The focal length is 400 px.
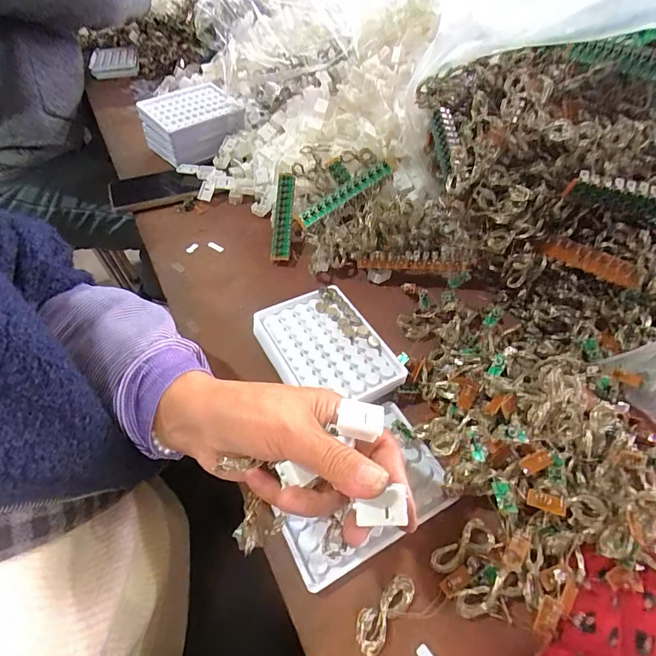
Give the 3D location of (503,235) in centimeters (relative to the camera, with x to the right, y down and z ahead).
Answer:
(18.3, -9.6, 41.2)

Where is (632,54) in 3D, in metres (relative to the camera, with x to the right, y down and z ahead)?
(0.301, -0.271, 0.391)

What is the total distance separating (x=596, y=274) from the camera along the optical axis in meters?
0.406

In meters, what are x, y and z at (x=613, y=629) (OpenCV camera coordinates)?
(0.181, 0.191, 0.250)

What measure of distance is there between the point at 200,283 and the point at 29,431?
0.883ft

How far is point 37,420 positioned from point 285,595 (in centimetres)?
19.0

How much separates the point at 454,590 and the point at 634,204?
1.189 feet

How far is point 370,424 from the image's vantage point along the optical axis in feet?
0.753

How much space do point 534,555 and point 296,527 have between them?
0.545ft

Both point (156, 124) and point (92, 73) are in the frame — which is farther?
point (92, 73)

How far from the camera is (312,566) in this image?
0.273m

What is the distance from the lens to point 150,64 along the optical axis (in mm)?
875

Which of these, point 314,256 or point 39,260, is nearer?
point 39,260

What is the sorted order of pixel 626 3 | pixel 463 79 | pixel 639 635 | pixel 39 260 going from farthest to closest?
pixel 463 79 > pixel 626 3 > pixel 39 260 > pixel 639 635

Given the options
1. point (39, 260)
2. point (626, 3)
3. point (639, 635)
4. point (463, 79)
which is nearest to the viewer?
point (639, 635)

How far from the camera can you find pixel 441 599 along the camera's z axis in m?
0.263

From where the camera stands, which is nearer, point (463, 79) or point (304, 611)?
point (304, 611)

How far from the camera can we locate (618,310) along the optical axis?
37.7cm

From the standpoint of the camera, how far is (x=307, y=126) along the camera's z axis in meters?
0.550

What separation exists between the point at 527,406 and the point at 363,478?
16.8 centimetres

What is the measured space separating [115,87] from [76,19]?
0.199 metres

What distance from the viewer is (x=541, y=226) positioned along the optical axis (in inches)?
16.94

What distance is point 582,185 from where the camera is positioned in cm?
35.7
